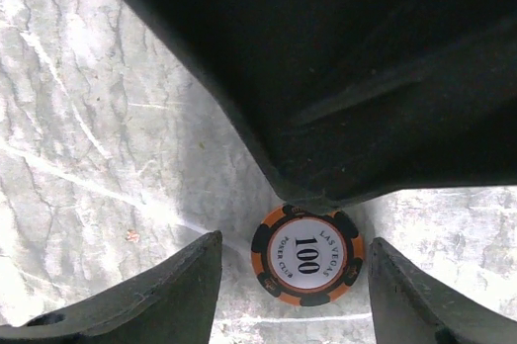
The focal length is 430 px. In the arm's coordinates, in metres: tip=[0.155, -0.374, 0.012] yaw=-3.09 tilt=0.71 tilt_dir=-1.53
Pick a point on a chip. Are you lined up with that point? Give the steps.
Chip: at (308, 251)
Spot straight below the gripper: (294, 242)
Gap right in the picture ≈ 0.006 m
Gap up in the picture ≈ -0.003 m
Picture right, in the arm's axes = (cos(yaw), sin(yaw)) = (cos(-3.09), sin(-3.09)) = (-0.999, -0.052)
Picture up, in the arm's axes = (-sin(yaw), cos(yaw)) = (0.052, -0.999)
Move = gap right · picture right + gap up · picture up = 0.006 · (-0.999, -0.052) + (-0.003) · (0.052, -0.999) = (-0.006, 0.003) m
New position = tip + move = (0.155, -0.374) + (-0.006, 0.003) = (0.149, -0.371) m
Length of the move = √((-0.006)² + 0.003²) = 0.007 m
Lined up (within 0.02 m)? 0.007 < 0.02, so yes
